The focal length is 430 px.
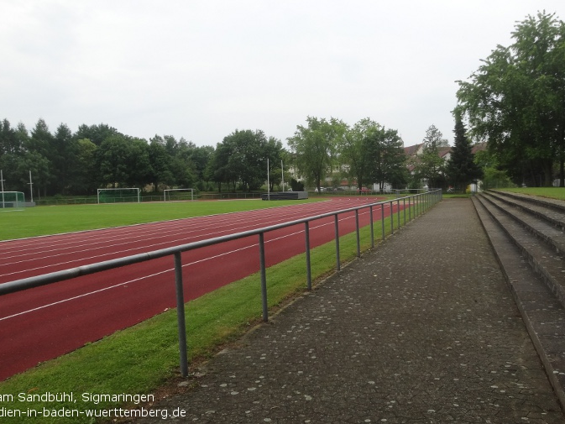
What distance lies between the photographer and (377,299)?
18.5ft

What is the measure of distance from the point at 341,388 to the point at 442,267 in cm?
500

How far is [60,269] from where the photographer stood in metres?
10.4

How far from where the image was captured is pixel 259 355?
3.96 m

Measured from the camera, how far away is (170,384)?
11.5 ft

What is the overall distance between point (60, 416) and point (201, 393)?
928 mm

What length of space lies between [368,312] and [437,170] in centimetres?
6292

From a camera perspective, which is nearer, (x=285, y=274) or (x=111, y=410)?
(x=111, y=410)

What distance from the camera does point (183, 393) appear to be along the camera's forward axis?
130 inches

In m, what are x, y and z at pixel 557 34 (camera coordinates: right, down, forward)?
(23.26, -15.09, 34.94)

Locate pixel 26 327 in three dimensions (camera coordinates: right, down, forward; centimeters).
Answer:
(-282, 128, 504)

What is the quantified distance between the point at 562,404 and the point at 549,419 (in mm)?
200

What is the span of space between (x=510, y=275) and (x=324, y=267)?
331cm

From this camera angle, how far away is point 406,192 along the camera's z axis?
55204 millimetres

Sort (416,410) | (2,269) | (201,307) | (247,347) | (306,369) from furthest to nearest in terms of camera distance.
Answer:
1. (2,269)
2. (201,307)
3. (247,347)
4. (306,369)
5. (416,410)

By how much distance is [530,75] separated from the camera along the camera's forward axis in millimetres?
36018

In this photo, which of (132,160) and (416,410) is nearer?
(416,410)

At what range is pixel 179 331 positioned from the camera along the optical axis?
369cm

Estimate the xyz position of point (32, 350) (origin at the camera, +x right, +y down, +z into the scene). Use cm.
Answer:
(-261, 146, 478)

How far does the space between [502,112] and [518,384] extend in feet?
133

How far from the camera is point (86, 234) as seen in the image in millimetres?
18138

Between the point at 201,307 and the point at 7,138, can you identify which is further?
the point at 7,138

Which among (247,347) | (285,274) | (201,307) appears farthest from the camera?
(285,274)
